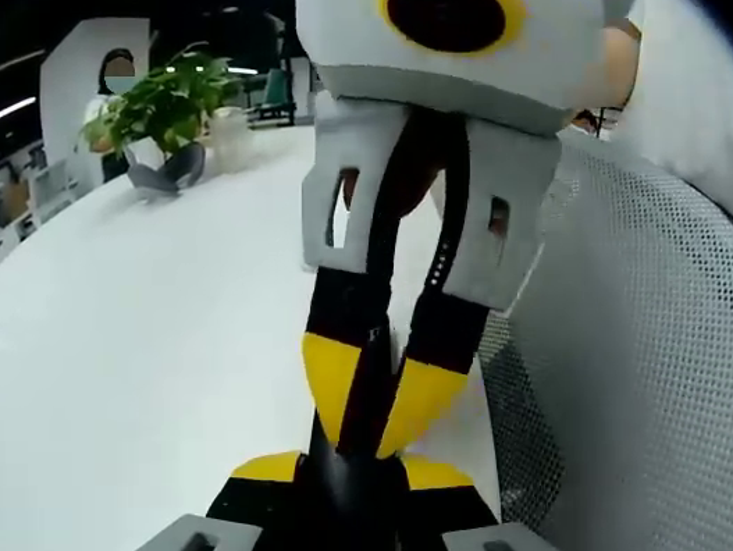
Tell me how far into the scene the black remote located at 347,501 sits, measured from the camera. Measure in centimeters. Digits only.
8.3

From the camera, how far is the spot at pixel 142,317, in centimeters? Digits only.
18.7

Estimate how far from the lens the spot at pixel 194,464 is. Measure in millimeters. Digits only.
104

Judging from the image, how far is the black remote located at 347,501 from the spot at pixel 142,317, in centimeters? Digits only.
21.0

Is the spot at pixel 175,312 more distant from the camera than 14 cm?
Yes.

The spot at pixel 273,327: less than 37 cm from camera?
Yes.

